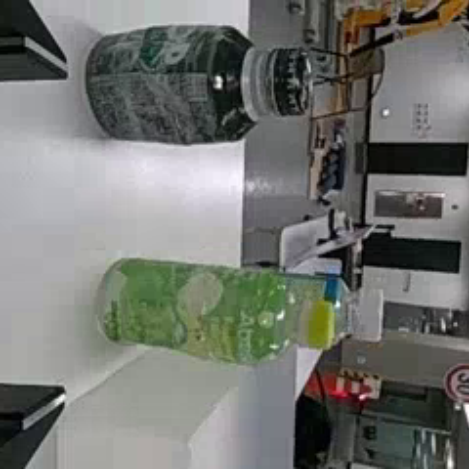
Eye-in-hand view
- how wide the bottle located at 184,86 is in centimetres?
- 6.6 cm.
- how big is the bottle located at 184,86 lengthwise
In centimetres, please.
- 13.5 cm.
